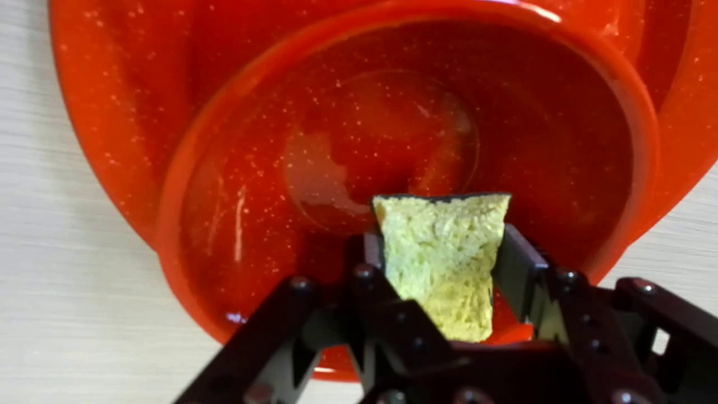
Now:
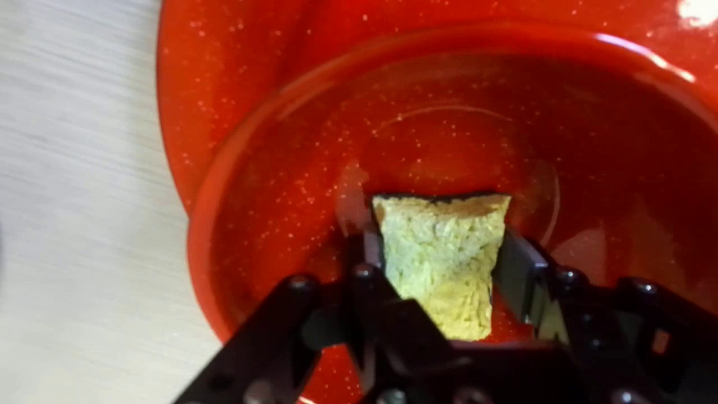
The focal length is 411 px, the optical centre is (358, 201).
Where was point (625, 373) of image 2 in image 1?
on the gripper
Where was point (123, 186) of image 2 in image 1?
out of view
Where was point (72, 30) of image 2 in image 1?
out of view
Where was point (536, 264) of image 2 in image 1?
on the gripper
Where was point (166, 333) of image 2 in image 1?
[24, 353]
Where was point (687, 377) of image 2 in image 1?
on the gripper
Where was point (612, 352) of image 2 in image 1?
on the gripper
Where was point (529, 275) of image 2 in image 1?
on the gripper
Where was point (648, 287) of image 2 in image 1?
on the gripper
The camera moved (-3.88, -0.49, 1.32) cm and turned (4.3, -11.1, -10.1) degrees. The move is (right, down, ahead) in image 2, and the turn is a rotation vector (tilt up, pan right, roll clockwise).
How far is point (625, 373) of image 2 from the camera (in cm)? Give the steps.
Match in image 1: it moves with the camera, so can't triangulate
Depth by eye ≈ 7.9 cm
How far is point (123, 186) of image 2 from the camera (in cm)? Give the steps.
Match in image 1: out of view, so can't triangulate
Depth by eye ≈ 18.6 cm
